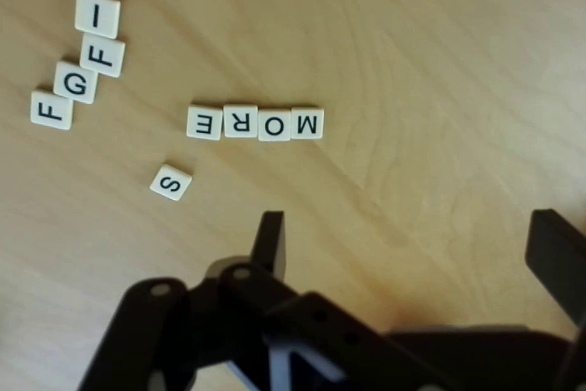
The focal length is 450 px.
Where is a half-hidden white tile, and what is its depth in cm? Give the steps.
Position in the image: (51, 107)
Endpoints: (47, 125), (54, 94)
Apparent span = √((54 − 47)² + (125 − 94)²) = 32 px
Physical span ≈ 1.8 cm
Depth = focal length × physical span / apparent span = 450 × 1.8 / 32 = 25.3 cm
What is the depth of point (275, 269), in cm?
12.9
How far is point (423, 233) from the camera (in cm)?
32.2
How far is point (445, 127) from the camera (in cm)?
28.1
